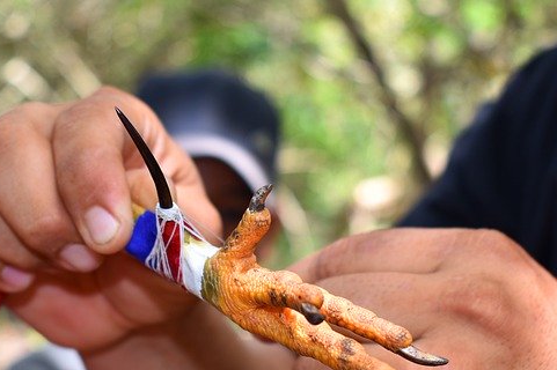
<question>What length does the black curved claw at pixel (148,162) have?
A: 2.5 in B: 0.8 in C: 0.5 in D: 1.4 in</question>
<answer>D: 1.4 in</answer>
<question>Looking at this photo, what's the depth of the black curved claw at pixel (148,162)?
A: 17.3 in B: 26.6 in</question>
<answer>A: 17.3 in</answer>
